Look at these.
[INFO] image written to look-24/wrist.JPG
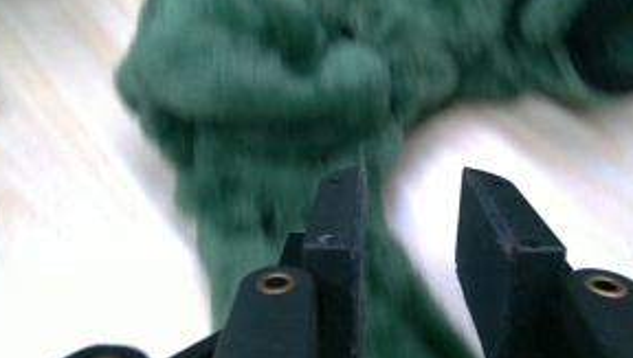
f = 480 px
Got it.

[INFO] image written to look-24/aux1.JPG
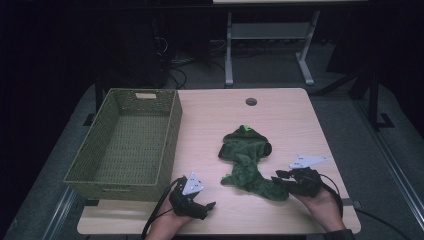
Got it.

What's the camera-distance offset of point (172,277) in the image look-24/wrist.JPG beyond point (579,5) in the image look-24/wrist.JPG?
About 28 mm further away.
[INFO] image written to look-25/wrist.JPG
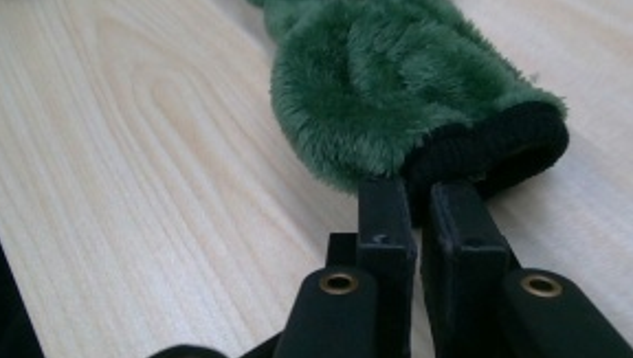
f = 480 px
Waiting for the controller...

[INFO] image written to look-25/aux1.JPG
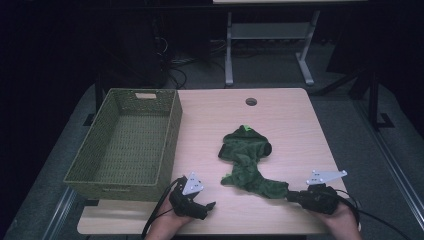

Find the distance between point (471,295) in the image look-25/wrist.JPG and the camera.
Around 70 mm.
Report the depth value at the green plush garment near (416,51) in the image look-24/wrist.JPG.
Approximately 152 mm.
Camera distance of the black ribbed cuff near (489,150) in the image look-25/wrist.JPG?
90 mm from the camera.
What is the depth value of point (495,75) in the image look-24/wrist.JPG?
I'd estimate 160 mm.
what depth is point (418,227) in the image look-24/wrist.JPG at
It's 156 mm away.
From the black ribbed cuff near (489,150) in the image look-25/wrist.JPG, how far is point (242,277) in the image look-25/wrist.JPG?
Around 78 mm.
